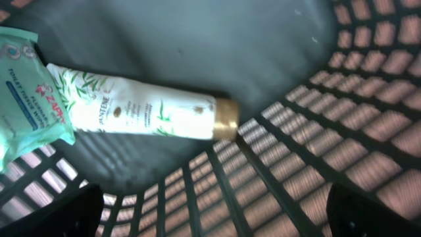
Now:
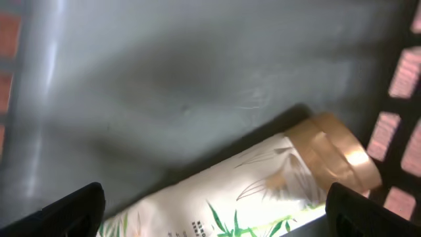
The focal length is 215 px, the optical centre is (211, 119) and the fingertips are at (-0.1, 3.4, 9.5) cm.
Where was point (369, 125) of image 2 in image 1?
[245, 119]
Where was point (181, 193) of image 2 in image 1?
[148, 88]
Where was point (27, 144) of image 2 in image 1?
out of view
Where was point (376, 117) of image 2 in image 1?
[250, 118]
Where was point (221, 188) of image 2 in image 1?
[172, 98]
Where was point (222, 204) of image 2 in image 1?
[168, 104]
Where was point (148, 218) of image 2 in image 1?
[119, 87]
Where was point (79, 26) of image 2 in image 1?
out of view
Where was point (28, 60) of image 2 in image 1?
out of view
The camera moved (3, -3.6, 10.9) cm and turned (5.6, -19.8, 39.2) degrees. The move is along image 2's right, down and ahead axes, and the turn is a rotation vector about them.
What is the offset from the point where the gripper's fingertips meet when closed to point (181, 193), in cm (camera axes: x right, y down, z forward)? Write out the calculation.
Match in image 1: (148, 88)
Lens distortion: small
With the camera's turn undone = (148, 88) rotated by (-5.6, 19.8, -39.2) degrees = (220, 129)
Parallax in y = 129 - 193 = -64 px
Pixels from centre = 129 - 119 = 10 px
Depth = (focal length * move down - pixels from centre * move ahead) / parallax = (215 * (-3.6) - 10 * 10.9) / (-64) = (-774 - 109) / (-64) = -883 / (-64) = 13.8 cm
Right of the camera = (x - centre x) * depth / focal length = (181 - 211) * 13.8 / 215 = -1.9 cm
Down from the camera = (y - centre y) * depth / focal length = (193 - 119) * 13.8 / 215 = 4.7 cm
From the fingertips = (right, down, depth) - fingertips = (-1.9, 4.7, 13.8) - (-0.1, 3.4, 9.5) = (-1.8, 1.3, 4.3) cm
If I closed now, would that point be between the fingertips? no
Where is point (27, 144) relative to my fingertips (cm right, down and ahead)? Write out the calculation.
Match in image 1: out of view, so can't triangulate
Depth ≈ 15.8 cm
Right of the camera ≈ -13.8 cm
Down from the camera ≈ 1.9 cm
From the fingertips = (right, down, depth) - fingertips = (-13.8, 1.9, 15.8) - (-0.1, 3.4, 9.5) = (-13.7, -1.5, 6.3) cm
If I closed now, would that point be between the fingertips? no
